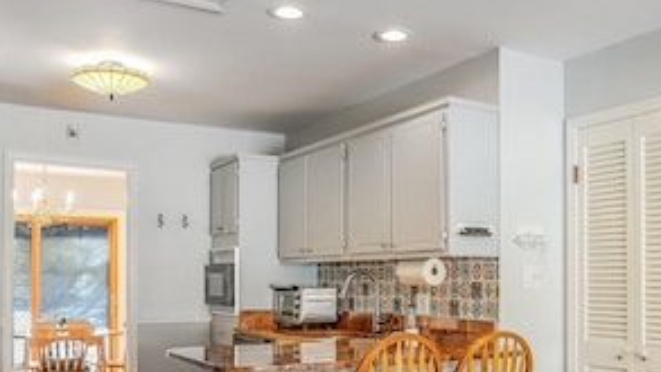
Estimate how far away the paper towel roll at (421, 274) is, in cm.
418.0
